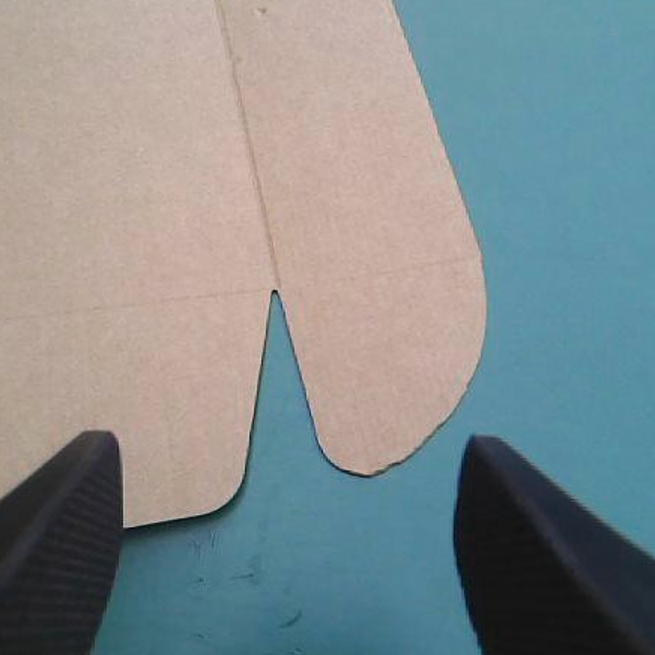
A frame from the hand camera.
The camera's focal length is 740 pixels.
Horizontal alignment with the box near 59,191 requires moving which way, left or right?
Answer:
left
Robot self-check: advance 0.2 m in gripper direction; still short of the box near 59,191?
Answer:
yes
